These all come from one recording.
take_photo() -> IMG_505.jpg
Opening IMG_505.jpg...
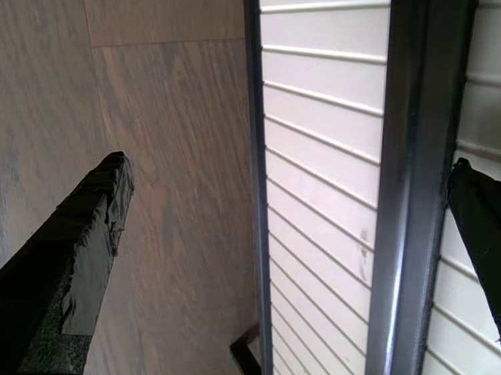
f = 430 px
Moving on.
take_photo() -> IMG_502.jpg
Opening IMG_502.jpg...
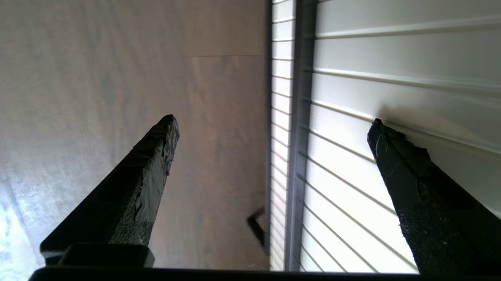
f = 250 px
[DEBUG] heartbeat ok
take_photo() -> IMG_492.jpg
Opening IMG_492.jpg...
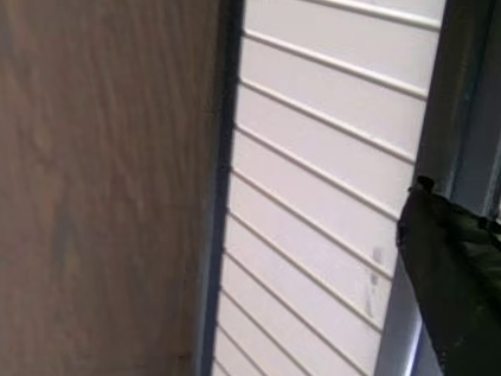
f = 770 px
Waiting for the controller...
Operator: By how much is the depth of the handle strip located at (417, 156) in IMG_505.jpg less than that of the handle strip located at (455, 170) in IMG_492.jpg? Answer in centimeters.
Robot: 8.5
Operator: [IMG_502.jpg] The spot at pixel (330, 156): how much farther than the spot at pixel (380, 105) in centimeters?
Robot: 5.2
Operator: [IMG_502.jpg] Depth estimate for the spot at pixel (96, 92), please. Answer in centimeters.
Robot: 35.5
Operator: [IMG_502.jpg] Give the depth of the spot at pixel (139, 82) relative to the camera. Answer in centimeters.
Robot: 37.3
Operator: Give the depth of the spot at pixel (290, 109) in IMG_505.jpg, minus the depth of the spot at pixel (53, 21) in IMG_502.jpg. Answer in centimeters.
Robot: -7.3
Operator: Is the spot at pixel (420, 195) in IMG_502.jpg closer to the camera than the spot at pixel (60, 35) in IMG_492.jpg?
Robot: yes
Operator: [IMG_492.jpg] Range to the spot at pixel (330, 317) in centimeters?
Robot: 30.5
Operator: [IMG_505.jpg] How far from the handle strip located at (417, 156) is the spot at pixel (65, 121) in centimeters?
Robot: 28.7
